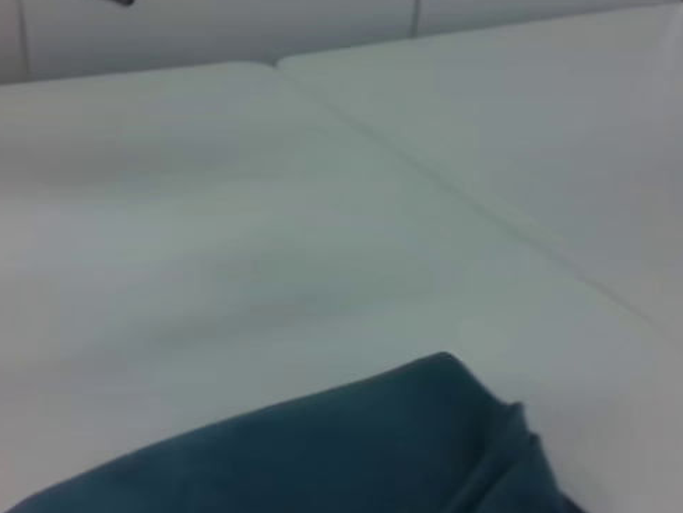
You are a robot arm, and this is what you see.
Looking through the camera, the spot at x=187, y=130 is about 66 cm away.
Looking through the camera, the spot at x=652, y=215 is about 60 cm away.
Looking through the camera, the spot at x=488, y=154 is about 67 cm away.
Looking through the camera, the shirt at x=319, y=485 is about 32 cm away.
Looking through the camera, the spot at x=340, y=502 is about 32 cm away.
